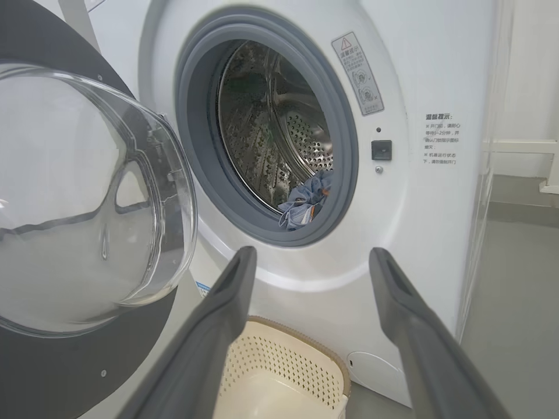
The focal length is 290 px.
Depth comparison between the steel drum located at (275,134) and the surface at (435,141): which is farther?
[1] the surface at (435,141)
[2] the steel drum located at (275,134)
[2] the steel drum located at (275,134)

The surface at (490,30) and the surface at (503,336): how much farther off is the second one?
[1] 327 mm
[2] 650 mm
[1] 327 mm

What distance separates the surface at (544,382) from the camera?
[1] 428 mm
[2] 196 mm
[1] 428 mm

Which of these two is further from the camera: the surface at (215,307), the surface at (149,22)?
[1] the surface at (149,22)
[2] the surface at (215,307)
[1] the surface at (149,22)

